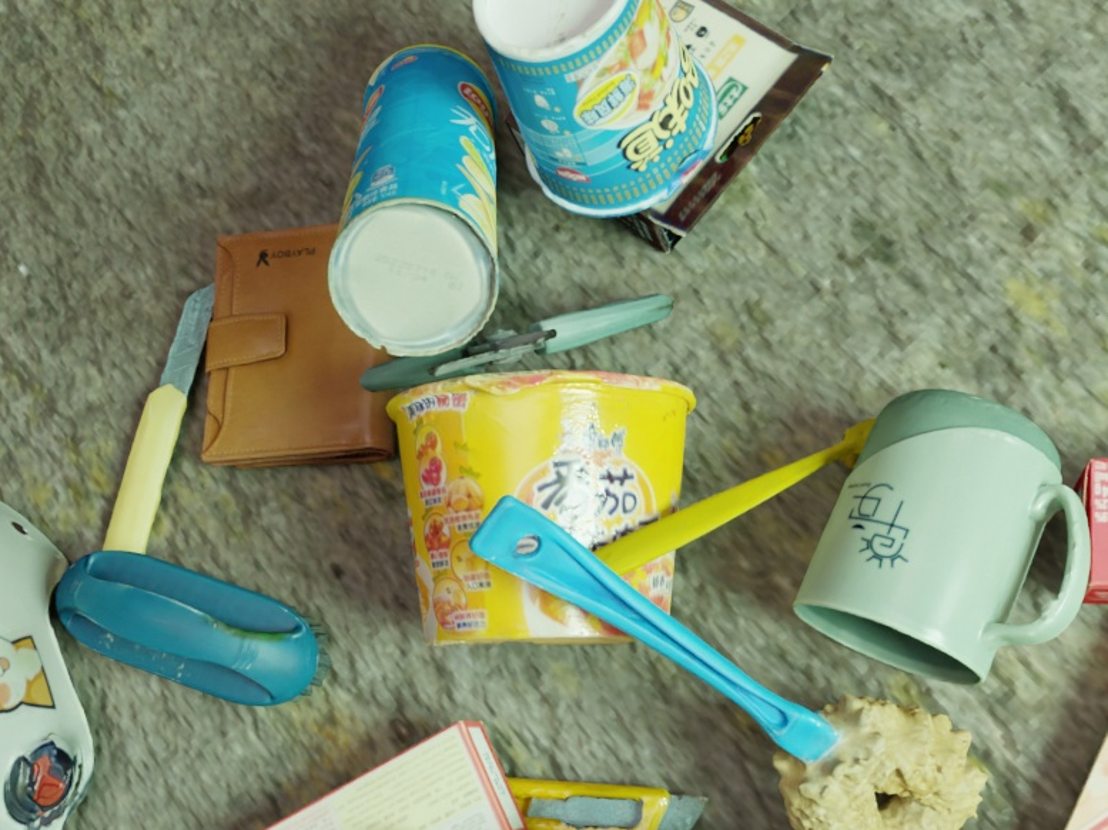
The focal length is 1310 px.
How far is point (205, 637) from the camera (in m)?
0.62
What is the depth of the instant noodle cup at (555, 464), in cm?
58.3
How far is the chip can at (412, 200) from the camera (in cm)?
60.7
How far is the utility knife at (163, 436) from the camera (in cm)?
70.7
